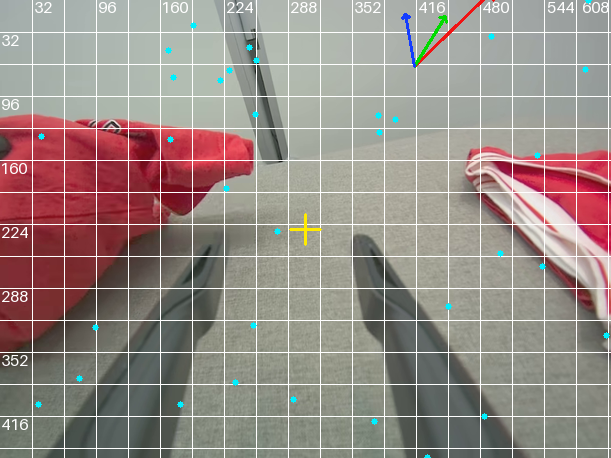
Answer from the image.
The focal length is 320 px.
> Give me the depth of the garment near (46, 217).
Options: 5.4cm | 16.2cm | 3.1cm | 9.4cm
16.2cm
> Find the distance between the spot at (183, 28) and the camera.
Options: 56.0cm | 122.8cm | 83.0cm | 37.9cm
56.0cm
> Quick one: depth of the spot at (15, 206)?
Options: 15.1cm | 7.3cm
15.1cm
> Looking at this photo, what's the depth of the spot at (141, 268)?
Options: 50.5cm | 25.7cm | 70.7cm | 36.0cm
25.7cm
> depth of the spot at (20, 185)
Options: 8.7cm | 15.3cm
15.3cm
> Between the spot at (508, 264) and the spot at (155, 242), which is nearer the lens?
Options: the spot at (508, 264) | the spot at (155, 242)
the spot at (508, 264)
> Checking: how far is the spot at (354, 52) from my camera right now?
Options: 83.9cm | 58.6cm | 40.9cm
58.6cm
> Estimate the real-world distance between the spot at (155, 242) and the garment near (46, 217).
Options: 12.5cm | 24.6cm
12.5cm
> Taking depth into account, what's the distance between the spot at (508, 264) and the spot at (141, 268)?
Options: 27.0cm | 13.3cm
27.0cm
